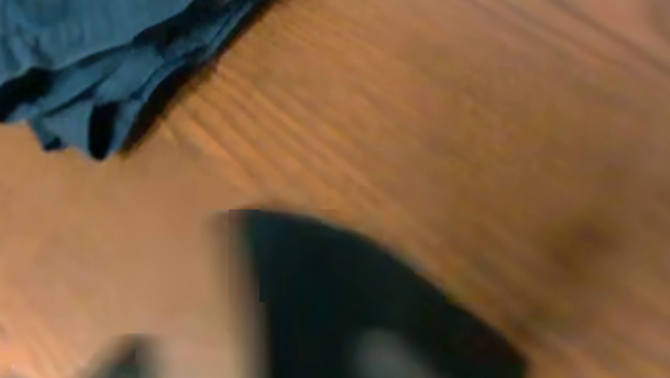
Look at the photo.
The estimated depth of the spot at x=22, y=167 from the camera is 46.7 cm.
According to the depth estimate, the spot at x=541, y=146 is 39.6 cm from the camera.
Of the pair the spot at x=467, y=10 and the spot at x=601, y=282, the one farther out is the spot at x=467, y=10.
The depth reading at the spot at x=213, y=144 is 44.0 cm.
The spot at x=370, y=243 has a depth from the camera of 39.7 cm.
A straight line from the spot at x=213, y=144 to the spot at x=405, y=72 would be 14.1 cm long.
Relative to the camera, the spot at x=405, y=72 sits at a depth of 42.9 cm.
